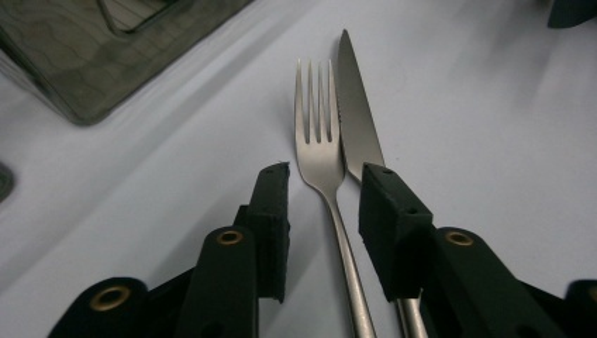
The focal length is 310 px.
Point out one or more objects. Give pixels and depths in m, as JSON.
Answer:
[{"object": "steel fork", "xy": [320, 151], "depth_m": 0.155}, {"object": "table knife", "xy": [358, 117], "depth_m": 0.164}]

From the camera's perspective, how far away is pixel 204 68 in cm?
17.1

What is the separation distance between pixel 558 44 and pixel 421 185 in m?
0.17

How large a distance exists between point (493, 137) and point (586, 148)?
0.06m

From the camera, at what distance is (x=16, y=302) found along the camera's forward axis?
11.3 cm

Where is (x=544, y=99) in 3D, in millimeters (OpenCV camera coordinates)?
(158, -45, 194)

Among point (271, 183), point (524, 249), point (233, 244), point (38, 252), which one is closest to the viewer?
point (233, 244)

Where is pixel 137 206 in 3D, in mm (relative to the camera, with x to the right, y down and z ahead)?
(-71, 16, 134)

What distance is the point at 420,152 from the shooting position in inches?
6.49

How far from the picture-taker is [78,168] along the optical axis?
0.452 feet

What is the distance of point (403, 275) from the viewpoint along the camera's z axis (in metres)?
0.08

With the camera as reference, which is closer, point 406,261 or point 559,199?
point 406,261

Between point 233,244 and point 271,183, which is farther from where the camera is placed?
point 271,183

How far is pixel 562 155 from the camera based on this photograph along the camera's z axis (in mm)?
177

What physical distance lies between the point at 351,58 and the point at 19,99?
0.17 metres

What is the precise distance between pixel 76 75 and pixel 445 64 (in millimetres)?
202

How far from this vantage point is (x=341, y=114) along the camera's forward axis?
163 millimetres

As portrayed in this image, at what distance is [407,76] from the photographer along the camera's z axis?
7.40 inches
